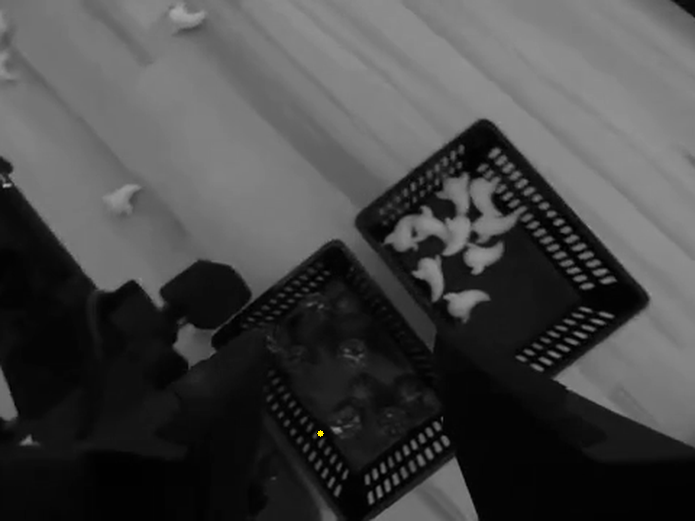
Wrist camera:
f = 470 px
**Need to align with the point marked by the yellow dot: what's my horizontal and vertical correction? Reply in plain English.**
Needs 0.1 centimeters to the left and 18.4 centimeters down to point at the point marked by the yellow dot.

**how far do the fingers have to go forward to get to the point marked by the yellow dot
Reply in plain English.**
The point marked by the yellow dot is 18.5 centimeters ahead.

